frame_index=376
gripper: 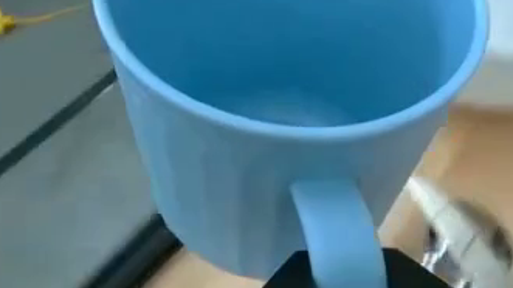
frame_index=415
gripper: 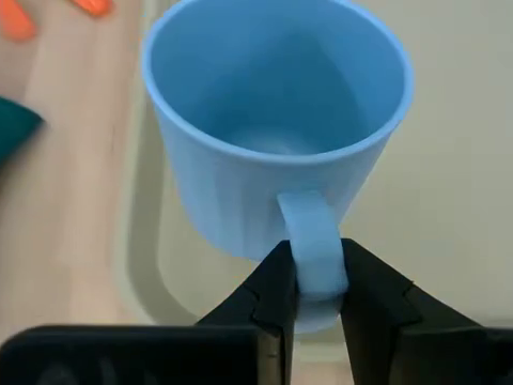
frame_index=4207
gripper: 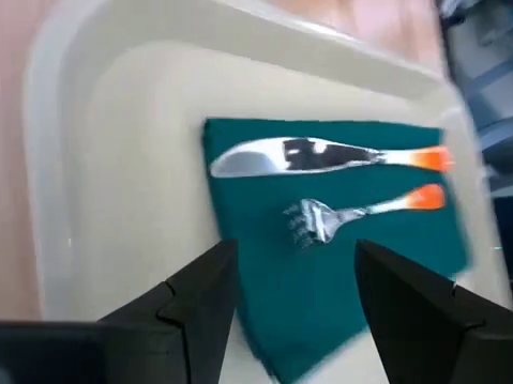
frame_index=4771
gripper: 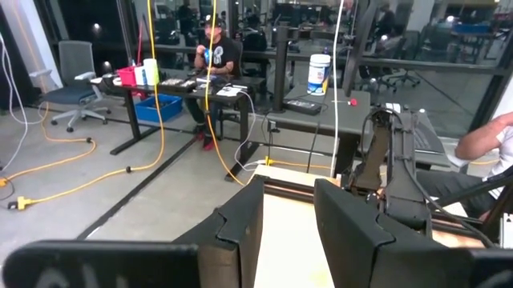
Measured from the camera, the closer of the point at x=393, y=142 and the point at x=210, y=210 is the point at x=393, y=142.
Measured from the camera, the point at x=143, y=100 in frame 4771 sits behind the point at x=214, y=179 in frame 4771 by 1258 millimetres.
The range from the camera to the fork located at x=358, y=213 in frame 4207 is 217 millimetres.
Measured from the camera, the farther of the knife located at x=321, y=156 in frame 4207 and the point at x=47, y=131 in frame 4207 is the knife located at x=321, y=156 in frame 4207.
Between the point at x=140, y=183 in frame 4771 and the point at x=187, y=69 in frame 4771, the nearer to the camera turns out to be the point at x=140, y=183 in frame 4771.
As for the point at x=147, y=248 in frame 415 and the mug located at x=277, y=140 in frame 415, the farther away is the point at x=147, y=248 in frame 415.
